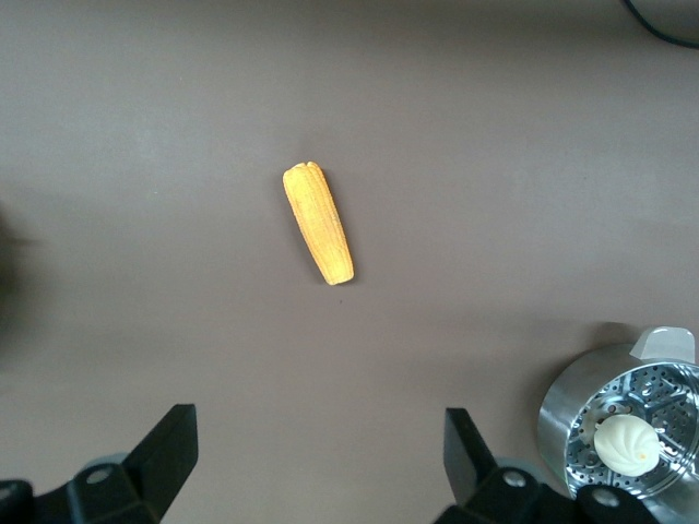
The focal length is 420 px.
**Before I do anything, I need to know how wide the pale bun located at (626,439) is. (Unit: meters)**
I'd put it at 0.079 meters.

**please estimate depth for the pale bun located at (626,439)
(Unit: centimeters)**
Roughly 54.6 centimeters.

